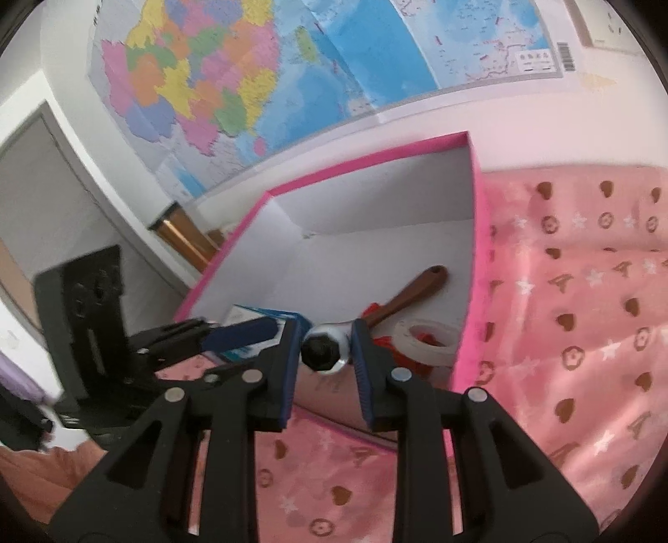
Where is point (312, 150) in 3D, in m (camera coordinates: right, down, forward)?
(-0.015, -0.152, 0.327)

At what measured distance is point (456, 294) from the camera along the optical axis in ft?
0.693

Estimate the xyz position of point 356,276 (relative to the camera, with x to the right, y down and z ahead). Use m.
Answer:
(0.039, 0.017, 0.304)

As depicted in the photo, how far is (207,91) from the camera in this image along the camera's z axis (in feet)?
1.016

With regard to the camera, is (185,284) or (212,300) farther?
(185,284)

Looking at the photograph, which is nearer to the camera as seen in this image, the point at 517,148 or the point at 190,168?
the point at 517,148

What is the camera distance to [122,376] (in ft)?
0.380

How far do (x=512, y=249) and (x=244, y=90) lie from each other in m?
0.382

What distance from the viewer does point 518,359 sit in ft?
0.468

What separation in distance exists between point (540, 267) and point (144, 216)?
1435 mm

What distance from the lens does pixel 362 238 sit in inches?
13.53

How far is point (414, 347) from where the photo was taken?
159 millimetres

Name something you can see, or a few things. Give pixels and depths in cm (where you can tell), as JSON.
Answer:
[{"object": "pink-rimmed white box", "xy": [390, 191], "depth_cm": 27.9}, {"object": "pink cloth", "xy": [575, 292]}]

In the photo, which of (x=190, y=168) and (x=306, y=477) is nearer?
(x=306, y=477)

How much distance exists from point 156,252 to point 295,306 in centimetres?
133.8

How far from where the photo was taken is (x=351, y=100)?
24.3 centimetres

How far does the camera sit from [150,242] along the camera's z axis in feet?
4.075

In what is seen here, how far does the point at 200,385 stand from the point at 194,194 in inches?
24.01
